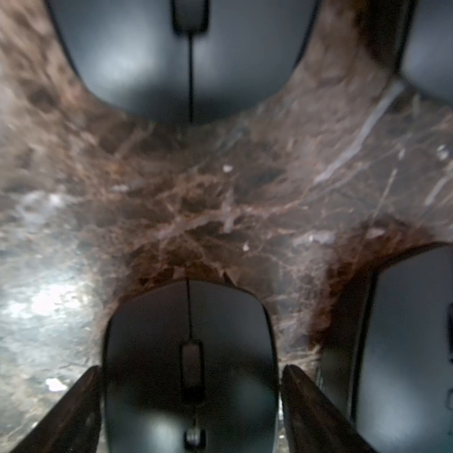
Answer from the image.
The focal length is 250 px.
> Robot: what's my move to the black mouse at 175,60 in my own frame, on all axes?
0.4 cm to the left, 9.4 cm up, 0.3 cm back
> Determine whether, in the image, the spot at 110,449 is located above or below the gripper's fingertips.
below
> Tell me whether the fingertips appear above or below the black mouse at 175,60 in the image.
below
